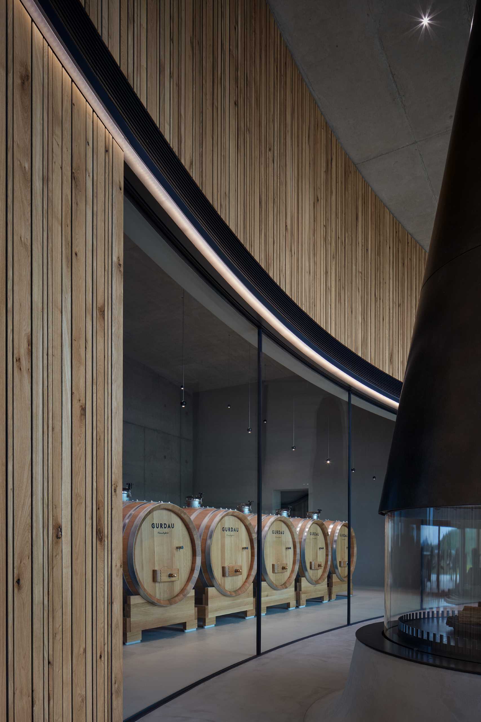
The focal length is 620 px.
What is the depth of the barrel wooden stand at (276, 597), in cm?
543.2
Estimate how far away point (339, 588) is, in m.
6.707
